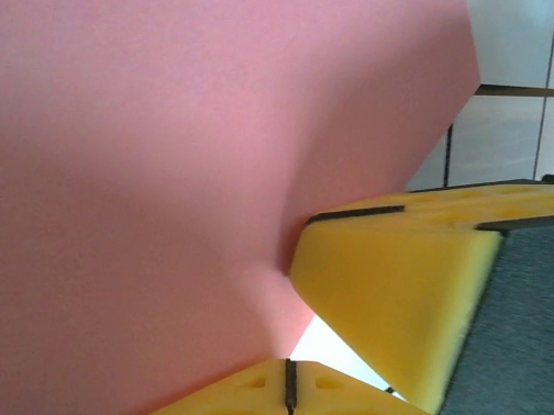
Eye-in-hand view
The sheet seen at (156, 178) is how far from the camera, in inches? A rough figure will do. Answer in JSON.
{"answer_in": 3}
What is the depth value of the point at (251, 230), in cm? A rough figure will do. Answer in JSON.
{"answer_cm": 9}
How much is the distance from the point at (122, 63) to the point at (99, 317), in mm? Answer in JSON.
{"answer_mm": 41}
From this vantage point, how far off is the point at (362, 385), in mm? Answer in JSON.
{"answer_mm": 77}
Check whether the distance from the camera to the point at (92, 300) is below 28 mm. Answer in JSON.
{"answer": false}
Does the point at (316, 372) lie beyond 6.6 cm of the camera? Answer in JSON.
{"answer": true}
